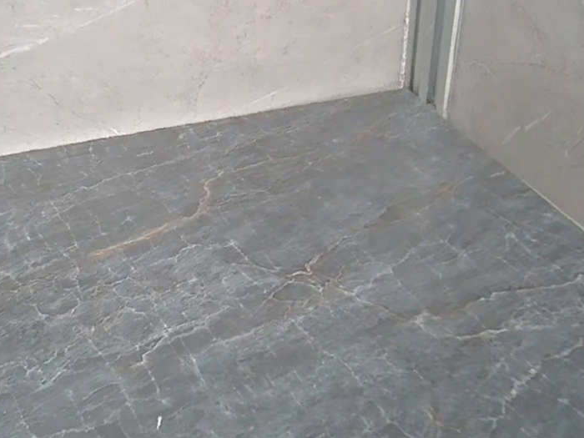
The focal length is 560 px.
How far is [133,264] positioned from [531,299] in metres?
0.223

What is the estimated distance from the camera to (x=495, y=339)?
28.8 centimetres

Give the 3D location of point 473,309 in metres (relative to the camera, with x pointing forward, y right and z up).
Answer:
(0.307, 0.091, -0.044)

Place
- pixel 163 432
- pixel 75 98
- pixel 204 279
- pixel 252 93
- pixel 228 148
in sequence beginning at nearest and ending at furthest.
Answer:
pixel 163 432, pixel 204 279, pixel 228 148, pixel 75 98, pixel 252 93

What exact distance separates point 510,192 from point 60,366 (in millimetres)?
300

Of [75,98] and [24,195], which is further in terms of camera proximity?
[75,98]

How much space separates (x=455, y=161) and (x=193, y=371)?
254mm

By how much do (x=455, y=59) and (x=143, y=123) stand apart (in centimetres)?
29.8

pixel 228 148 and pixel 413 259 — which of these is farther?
pixel 228 148

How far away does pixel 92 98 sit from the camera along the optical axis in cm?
49.4

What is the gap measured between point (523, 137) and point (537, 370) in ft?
0.846

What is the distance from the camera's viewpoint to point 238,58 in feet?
1.701

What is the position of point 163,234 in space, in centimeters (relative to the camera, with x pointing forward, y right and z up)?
(36.2, -8.8, -1.0)

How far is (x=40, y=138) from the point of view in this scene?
495 mm

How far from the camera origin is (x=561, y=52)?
43.1 centimetres

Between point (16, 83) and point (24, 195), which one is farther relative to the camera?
point (16, 83)

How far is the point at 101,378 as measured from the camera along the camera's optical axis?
268 millimetres

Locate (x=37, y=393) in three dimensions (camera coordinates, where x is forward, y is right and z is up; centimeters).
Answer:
(26.0, -12.5, -7.9)

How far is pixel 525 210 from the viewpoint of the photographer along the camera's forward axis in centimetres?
37.6

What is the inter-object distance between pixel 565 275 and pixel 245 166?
8.77 inches

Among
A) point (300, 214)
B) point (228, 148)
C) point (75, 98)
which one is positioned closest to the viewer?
point (300, 214)

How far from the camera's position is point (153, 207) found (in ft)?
1.276

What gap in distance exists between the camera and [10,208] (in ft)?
1.277
